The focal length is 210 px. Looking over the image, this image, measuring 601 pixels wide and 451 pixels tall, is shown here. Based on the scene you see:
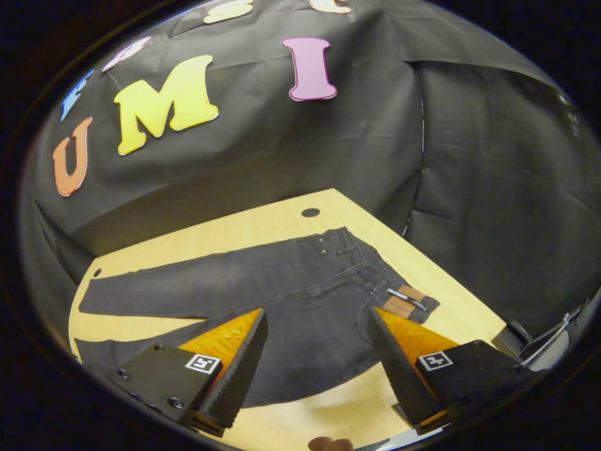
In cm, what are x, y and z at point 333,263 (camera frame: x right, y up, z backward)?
(5.8, -7.7, -35.0)

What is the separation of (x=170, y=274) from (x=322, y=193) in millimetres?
568

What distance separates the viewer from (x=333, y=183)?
29.29 inches

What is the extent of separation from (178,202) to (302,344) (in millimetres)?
607

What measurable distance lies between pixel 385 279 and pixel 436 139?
0.73 m

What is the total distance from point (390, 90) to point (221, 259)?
2.846 feet

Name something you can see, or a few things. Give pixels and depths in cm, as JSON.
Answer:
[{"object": "wooden table", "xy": [264, 228], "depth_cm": 54.6}]

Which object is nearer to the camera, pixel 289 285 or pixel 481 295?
pixel 289 285

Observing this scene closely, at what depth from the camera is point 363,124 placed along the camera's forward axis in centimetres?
63.0

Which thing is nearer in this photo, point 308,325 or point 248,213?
point 308,325

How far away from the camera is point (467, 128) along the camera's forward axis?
45.9cm

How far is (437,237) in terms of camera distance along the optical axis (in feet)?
2.56

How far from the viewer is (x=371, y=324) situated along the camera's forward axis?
12.3cm

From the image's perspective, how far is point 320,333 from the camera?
0.22m

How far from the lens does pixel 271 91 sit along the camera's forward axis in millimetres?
475

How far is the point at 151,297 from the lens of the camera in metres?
0.33

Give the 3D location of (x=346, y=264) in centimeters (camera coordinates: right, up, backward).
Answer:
(8.0, -7.6, -34.0)

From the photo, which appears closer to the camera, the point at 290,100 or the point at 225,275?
the point at 225,275
